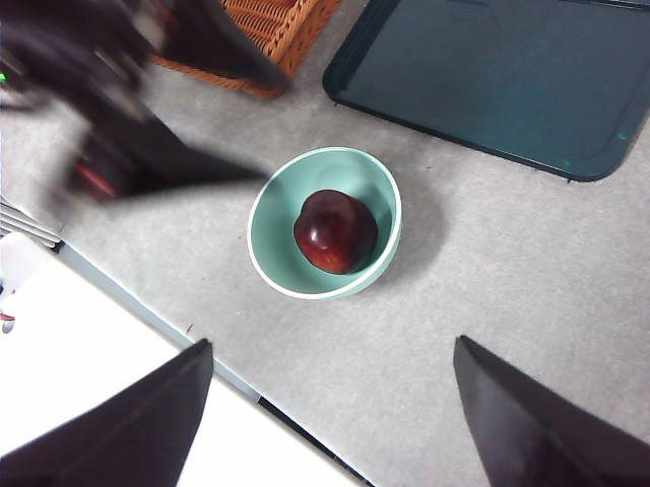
| the plum measured width (metres) | 0.063 |
| the plum range from camera (metres) | 0.319 |
| range to the bowl (metres) | 0.379 |
